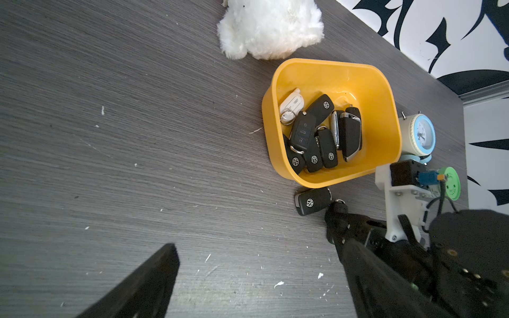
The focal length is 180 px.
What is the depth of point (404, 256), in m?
0.180
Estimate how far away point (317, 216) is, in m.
0.300
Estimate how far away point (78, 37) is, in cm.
20.7
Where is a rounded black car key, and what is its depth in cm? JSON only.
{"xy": [305, 124], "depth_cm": 28.0}
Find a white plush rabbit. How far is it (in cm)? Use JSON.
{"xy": [266, 28], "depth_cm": 22.8}
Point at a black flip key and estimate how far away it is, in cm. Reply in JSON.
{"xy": [295, 159], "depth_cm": 27.6}
